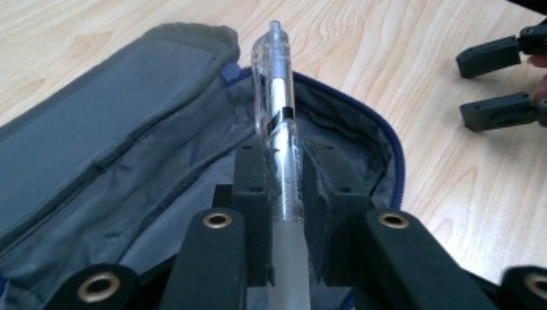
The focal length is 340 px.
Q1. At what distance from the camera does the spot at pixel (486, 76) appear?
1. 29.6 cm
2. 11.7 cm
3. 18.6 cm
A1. 1. 29.6 cm

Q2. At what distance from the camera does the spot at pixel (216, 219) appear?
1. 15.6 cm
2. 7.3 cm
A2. 2. 7.3 cm

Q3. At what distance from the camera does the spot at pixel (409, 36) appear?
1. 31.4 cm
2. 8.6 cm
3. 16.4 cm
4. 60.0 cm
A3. 1. 31.4 cm

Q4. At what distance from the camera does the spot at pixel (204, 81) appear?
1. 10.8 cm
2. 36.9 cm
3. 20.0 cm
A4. 3. 20.0 cm

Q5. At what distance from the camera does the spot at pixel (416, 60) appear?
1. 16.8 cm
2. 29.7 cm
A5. 2. 29.7 cm

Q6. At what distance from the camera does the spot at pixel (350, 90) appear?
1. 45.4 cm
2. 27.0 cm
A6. 2. 27.0 cm

